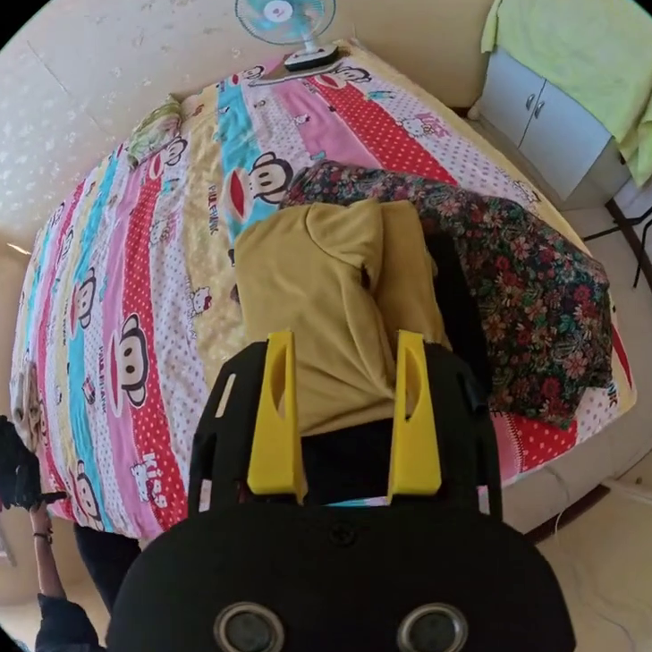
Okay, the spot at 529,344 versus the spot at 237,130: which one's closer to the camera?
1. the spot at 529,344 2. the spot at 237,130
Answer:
1.
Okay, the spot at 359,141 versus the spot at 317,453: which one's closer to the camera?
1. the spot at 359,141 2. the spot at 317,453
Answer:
2.
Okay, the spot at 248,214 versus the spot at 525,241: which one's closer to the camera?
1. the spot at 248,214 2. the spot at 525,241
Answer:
2.
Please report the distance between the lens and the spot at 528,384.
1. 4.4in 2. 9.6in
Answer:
2.
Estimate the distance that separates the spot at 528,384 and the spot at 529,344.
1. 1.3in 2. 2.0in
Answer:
2.
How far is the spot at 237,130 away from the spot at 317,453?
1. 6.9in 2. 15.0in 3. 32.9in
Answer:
3.
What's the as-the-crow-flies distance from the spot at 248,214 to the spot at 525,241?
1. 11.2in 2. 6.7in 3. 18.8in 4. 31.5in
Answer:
3.
